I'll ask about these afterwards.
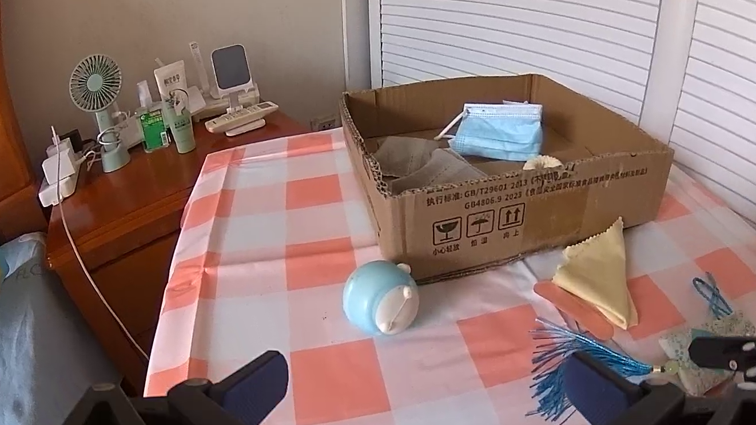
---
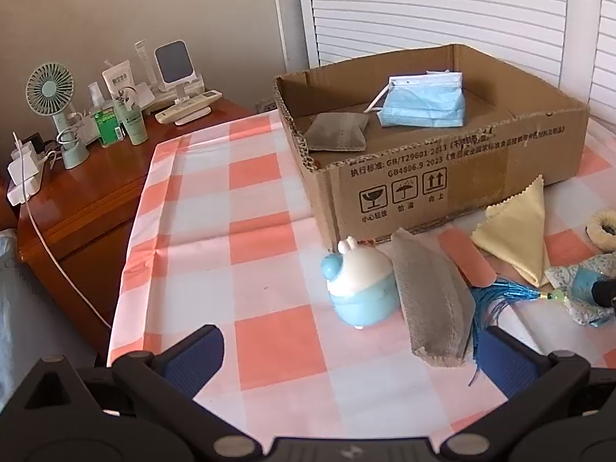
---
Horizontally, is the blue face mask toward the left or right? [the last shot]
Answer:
right
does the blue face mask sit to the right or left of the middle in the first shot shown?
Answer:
right
